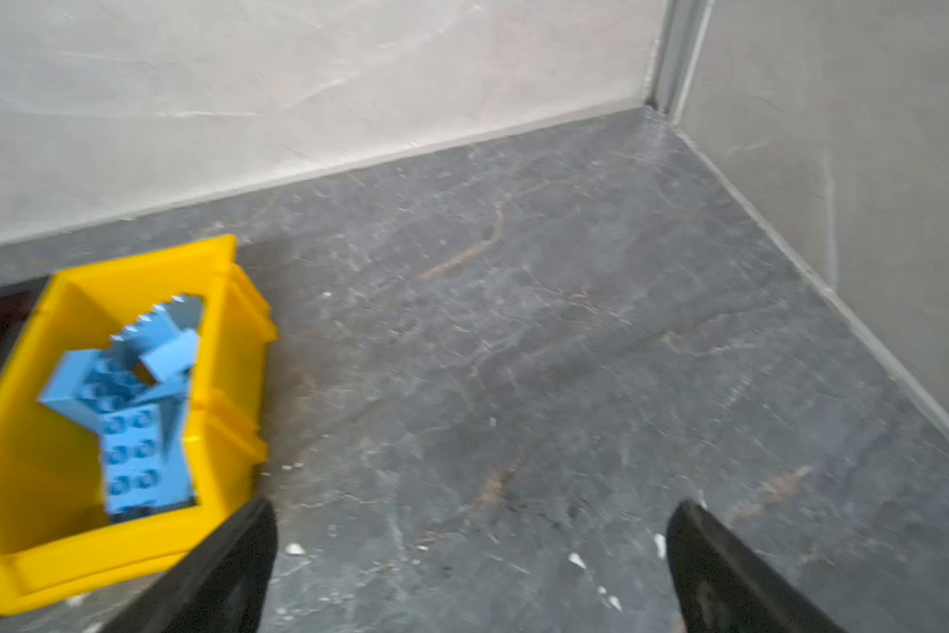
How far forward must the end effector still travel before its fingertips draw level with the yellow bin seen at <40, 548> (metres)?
0.073 metres

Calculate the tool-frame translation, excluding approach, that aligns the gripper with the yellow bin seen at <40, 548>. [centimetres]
Left: 21.6 centimetres, down: 12.2 centimetres

